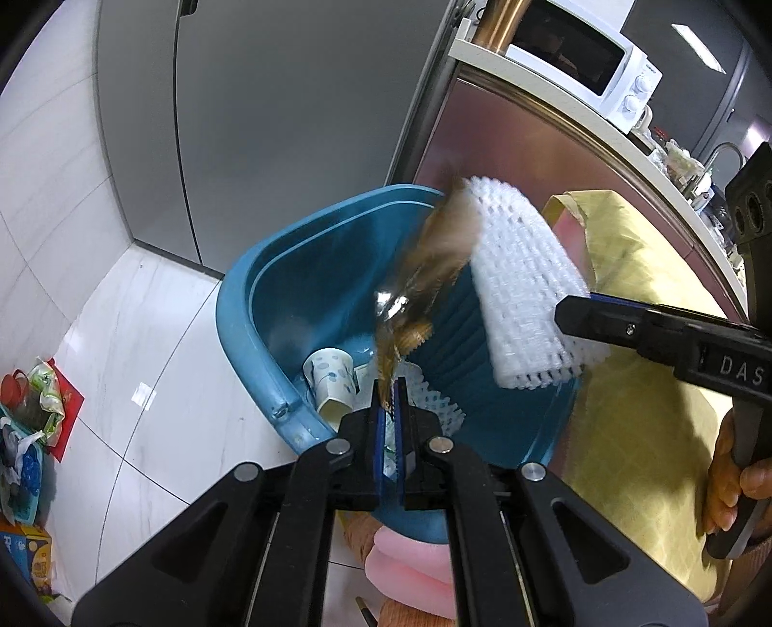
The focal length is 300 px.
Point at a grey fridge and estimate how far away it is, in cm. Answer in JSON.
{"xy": [245, 116], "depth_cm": 40.2}
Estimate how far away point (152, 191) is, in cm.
55.1
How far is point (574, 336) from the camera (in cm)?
11.0
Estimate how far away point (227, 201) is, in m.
0.563
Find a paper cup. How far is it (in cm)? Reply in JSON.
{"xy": [328, 369], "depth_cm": 25.5}
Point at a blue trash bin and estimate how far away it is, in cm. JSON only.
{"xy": [298, 294], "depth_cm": 20.1}
